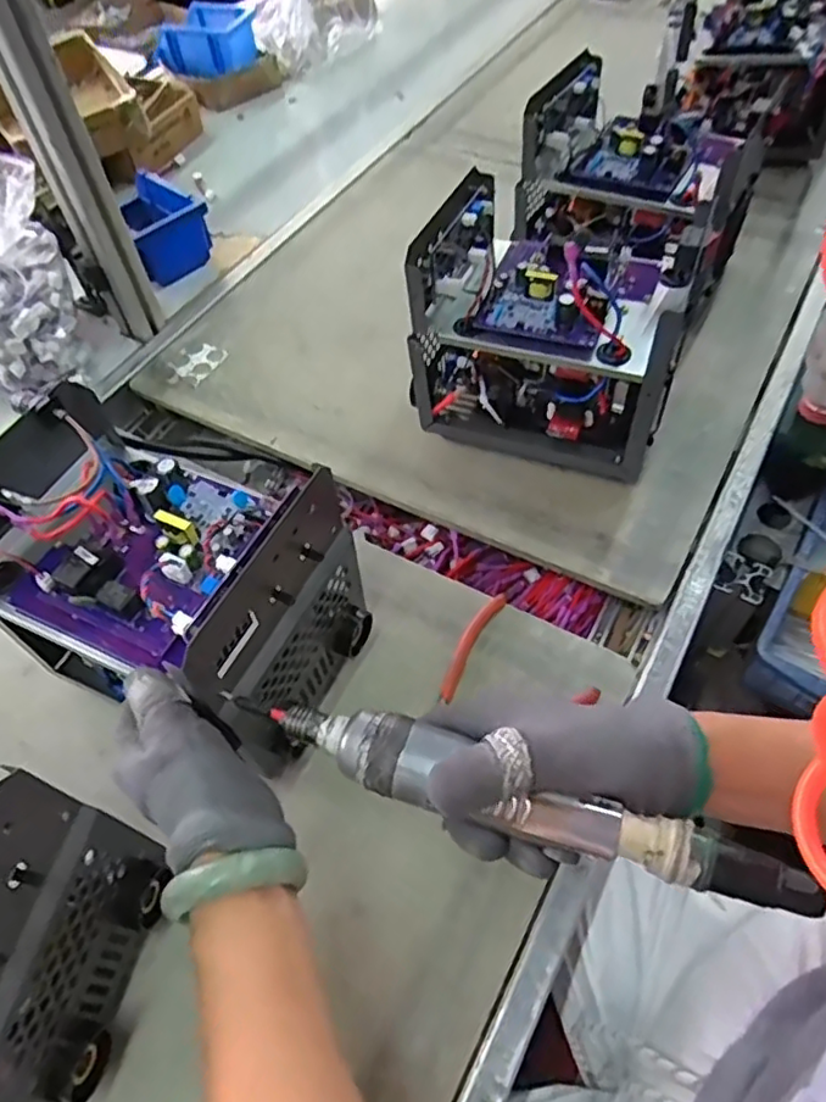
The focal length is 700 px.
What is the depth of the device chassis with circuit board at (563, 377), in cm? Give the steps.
Endpoints: (404, 258), (681, 349)
True span ~ 26.0 cm
Span in pixels = sqrt((681 - 404)**2 + (349 - 258)**2) = 292 px
Depth = focal length * true span / span in pixels = 700 * 26.0 / 292 = 62.3 cm
